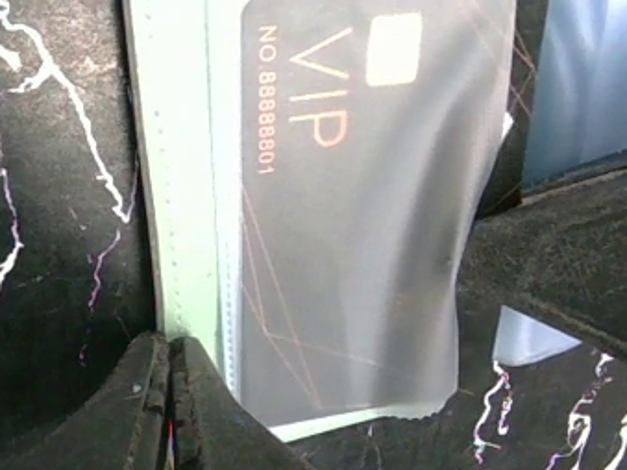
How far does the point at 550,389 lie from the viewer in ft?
0.74

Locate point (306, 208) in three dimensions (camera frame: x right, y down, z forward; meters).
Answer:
(-0.002, -0.005, 0.145)

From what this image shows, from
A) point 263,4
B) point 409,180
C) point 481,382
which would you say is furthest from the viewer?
point 481,382

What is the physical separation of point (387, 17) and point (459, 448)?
0.12m

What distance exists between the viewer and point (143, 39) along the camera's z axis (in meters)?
0.12

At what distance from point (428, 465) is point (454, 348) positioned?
0.05 m

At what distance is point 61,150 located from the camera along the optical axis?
0.12 meters

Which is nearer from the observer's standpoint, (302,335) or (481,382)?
(302,335)

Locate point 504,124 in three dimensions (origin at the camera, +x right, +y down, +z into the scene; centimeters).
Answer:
(3.5, -2.1, 15.9)

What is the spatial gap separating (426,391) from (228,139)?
8.0cm

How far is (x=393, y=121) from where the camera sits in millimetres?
146

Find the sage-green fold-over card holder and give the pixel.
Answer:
[172, 136]

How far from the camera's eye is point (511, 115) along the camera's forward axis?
0.522 ft

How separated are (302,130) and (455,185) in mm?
36

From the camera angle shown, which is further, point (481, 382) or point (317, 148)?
point (481, 382)

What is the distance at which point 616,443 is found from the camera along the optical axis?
25.8cm

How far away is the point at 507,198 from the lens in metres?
0.17

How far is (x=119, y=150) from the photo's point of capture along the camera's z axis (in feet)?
0.41
